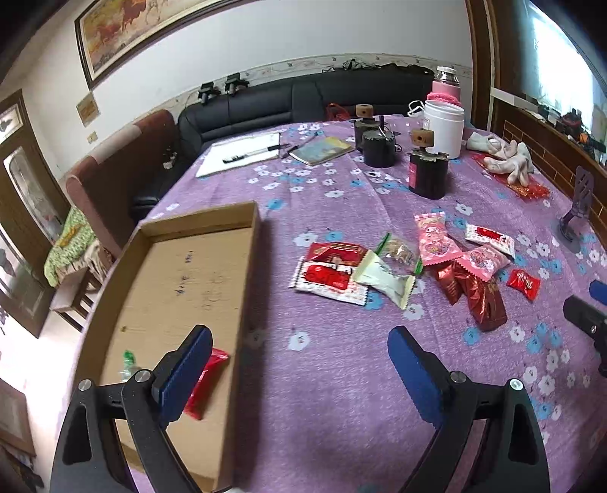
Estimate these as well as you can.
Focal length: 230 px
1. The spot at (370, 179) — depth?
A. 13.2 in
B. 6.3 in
A. 13.2 in
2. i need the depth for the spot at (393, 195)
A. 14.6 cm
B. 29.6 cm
B. 29.6 cm
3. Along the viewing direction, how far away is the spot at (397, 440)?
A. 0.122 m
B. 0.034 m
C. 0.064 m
A. 0.122 m
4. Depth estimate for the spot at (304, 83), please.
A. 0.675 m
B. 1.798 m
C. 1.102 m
C. 1.102 m
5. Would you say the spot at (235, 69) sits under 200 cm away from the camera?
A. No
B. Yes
B. Yes
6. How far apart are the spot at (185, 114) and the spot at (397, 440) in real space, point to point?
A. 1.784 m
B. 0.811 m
A. 1.784 m
